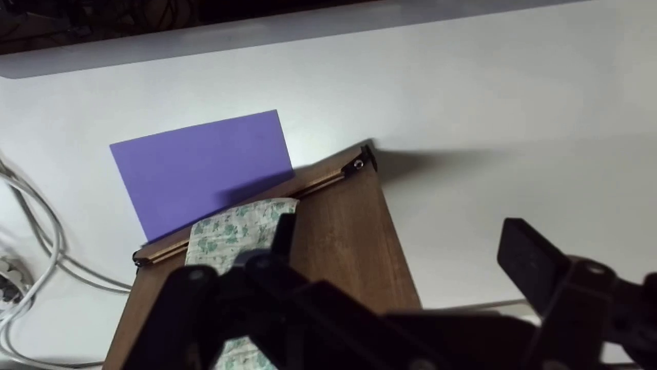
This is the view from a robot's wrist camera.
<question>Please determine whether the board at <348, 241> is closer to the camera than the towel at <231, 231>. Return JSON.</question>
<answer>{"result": true}</answer>
